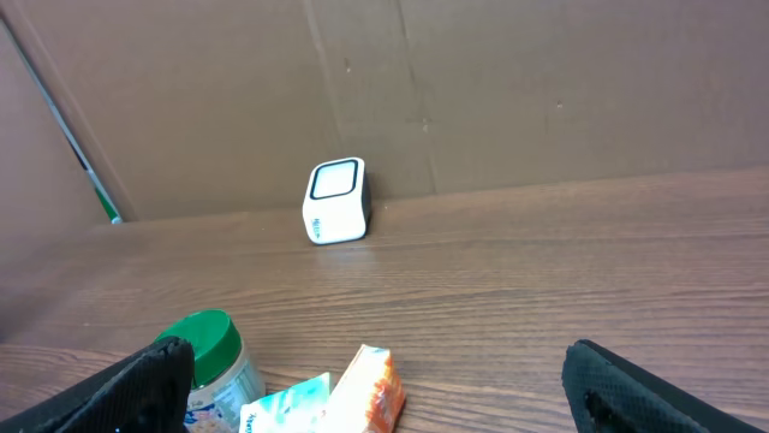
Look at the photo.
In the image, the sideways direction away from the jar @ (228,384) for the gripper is right.
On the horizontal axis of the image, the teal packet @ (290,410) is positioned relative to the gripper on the left.
